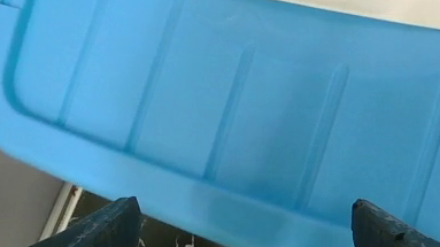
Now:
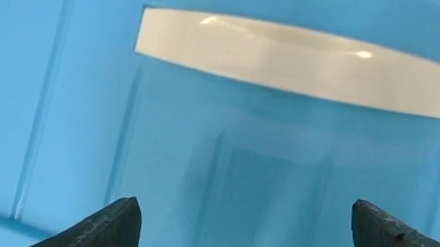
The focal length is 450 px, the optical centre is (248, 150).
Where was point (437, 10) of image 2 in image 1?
out of view
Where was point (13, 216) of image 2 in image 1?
[59, 121]
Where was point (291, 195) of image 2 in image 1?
[310, 103]
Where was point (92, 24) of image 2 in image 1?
out of view
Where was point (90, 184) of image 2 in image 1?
[130, 92]
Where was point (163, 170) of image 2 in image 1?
[195, 80]
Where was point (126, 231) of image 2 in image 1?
on the gripper
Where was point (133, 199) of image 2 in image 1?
on the gripper
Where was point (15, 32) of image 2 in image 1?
out of view
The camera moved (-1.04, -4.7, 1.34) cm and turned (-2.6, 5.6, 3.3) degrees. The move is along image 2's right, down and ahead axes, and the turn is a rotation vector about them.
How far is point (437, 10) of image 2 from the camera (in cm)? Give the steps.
Match in image 1: out of view, so can't triangulate
Depth by eye: about 17.0 cm
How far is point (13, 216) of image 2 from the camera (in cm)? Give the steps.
Match in image 1: (59, 121)
Lens distortion: small
With the camera's turn undone = (59, 121) rotated by (2.6, -5.6, -3.3) degrees = (2, 111)
Shift in y = 111 - 216 = -105 px
Pixels from centre = 111 - 150 = -39 px
Depth = (focal length * move down - pixels from centre * move ahead) / shift = (450 * (-4.7) - (-39) * 1.34) / (-105) = (-2115 - (-52.26)) / (-105) = -2062.74 / (-105) = 19.6 cm
